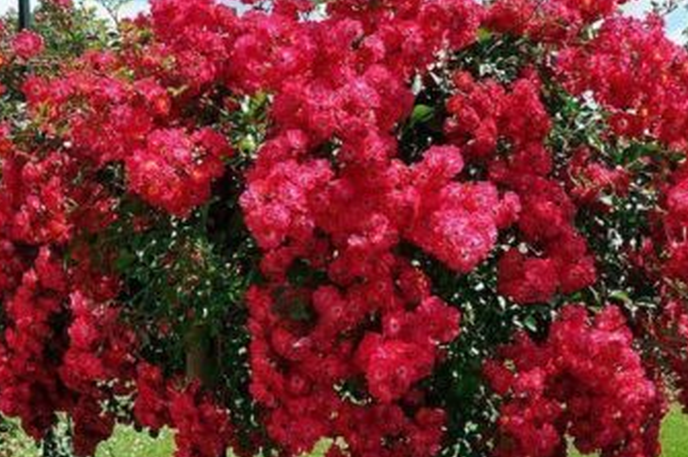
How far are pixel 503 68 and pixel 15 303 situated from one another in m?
1.39

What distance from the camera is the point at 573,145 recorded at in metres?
2.82

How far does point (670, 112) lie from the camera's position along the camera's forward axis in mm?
2775

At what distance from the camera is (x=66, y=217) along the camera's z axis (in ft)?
9.86

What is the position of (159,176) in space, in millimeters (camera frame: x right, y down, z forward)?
(-393, -111, 2563)

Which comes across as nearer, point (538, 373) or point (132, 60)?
point (538, 373)

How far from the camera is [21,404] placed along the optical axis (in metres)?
3.19

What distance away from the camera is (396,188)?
2338 millimetres

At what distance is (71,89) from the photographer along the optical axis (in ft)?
9.89

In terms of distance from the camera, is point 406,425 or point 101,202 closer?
point 406,425

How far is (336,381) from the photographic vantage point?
2.44 meters

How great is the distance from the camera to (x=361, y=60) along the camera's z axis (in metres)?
2.64

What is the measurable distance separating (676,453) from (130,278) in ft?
23.6

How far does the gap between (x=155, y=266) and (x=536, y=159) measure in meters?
0.91

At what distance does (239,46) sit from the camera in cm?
277

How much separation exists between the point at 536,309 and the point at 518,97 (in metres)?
0.48

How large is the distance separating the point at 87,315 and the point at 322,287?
30.8 inches

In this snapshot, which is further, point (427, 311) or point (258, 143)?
point (258, 143)

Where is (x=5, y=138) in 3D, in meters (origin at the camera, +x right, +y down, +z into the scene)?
(-0.91, -0.24, 3.24)

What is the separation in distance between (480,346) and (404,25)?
2.42 feet

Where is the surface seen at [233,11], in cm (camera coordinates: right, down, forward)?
(-27, -53, 297)
